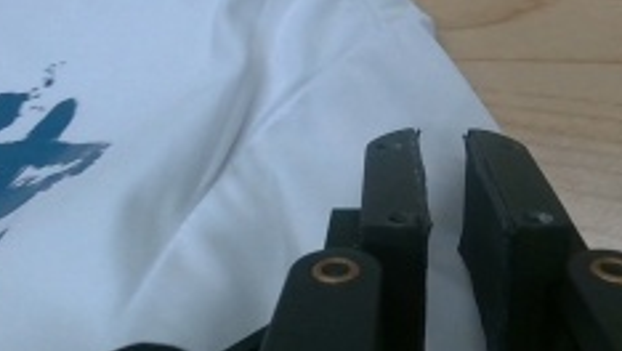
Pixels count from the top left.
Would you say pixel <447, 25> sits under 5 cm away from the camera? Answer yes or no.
No
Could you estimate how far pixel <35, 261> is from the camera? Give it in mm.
Somewhere near 118 mm.
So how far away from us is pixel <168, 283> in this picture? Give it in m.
Maybe 0.104 m.
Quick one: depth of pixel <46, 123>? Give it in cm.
Roughly 14.3 cm from the viewpoint.
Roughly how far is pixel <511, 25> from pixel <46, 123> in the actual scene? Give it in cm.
Estimated: 11.0 cm.
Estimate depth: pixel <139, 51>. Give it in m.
Depth: 0.146 m.
